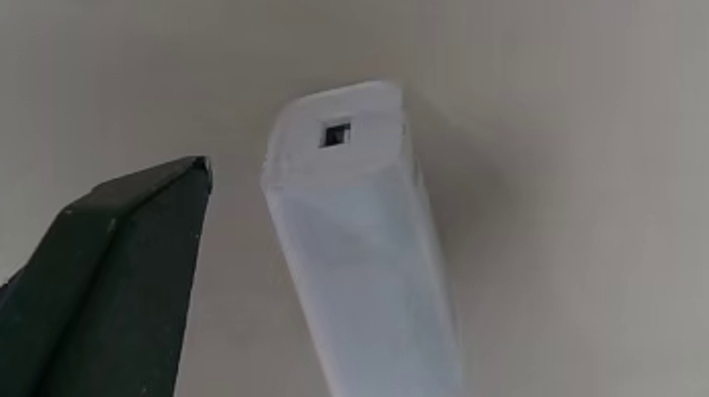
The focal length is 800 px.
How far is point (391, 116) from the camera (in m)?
0.13
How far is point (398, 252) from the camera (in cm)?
12.2
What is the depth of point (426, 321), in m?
0.13
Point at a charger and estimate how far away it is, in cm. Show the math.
Location: (355, 250)
Opposite edges: (293, 275), (437, 240)
Size in the image = √((437 − 293)² + (275 − 240)²) = 148 px
True size ≈ 2.3 cm
Depth = focal length × true size ÷ size in the image = 800 × 2.3 ÷ 148 = 12.4 cm
